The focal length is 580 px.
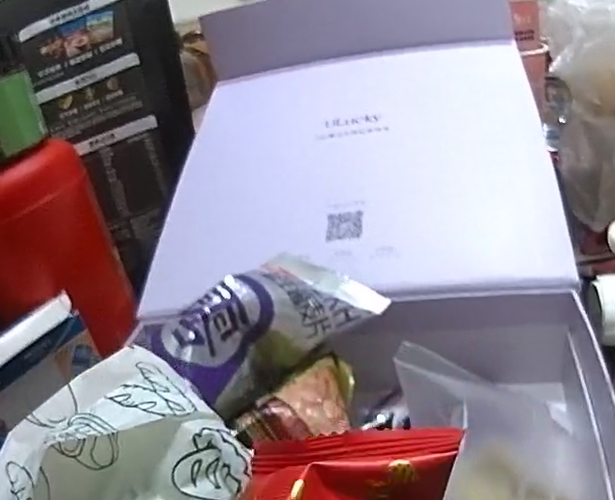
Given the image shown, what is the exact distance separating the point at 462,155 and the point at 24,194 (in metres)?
0.25

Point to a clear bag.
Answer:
[482,420]

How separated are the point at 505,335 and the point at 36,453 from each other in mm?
209

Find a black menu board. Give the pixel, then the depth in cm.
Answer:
(88, 73), 39.3 cm

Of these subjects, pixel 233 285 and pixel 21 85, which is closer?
pixel 233 285

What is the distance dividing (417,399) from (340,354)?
0.09 metres

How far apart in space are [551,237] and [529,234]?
11 mm

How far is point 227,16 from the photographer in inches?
16.17

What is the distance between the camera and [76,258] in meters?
0.34

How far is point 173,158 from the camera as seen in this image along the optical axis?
0.42 m

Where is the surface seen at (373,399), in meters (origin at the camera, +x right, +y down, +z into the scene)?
(0.033, 0.074, 0.280)

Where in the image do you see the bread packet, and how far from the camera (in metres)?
(107, 477), 0.124 metres

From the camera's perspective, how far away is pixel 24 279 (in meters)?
0.33

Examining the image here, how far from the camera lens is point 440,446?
0.10 metres

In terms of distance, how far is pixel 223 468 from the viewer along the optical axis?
129 millimetres

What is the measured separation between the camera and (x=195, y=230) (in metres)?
0.33

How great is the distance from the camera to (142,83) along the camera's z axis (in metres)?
0.40

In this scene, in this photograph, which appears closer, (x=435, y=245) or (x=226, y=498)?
(x=226, y=498)

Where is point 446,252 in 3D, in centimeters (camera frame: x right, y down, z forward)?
(6.6, 0.0, 27.0)
